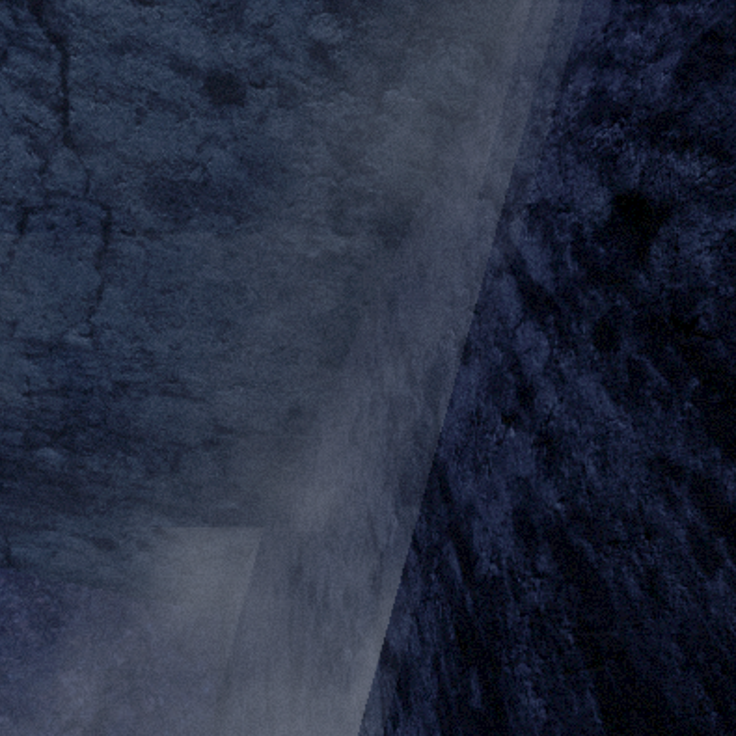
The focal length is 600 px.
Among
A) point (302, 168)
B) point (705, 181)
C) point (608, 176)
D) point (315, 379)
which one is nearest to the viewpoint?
point (705, 181)

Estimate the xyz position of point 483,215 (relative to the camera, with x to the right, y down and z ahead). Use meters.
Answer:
(0.43, -0.60, 2.39)

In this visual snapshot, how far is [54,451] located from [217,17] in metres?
2.84

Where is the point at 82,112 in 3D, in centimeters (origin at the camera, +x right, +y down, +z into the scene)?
(-134, -120, 258)

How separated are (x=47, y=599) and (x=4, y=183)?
3229mm

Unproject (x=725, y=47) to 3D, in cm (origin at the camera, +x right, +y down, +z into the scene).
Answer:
(81, -74, 149)

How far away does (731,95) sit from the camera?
144 cm

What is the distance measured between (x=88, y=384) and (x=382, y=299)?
1865mm

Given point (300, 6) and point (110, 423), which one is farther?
point (110, 423)

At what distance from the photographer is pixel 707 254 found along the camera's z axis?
139 cm

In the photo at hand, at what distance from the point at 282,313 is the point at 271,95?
3.83 ft

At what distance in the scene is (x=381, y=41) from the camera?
8.57 ft

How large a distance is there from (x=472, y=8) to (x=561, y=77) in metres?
0.76

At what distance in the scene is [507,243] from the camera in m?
2.17

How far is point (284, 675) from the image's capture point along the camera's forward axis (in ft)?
10.4

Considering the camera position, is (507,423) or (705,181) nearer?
(705,181)

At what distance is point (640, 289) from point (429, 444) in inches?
39.9

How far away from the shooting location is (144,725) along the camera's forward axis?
404 cm

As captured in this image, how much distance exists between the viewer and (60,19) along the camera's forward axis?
2344mm

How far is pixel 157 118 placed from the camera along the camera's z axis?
265 cm

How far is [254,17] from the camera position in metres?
2.48

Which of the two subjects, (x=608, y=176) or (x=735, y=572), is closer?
(x=735, y=572)

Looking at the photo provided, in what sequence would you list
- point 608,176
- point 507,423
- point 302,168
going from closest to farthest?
point 608,176 < point 507,423 < point 302,168
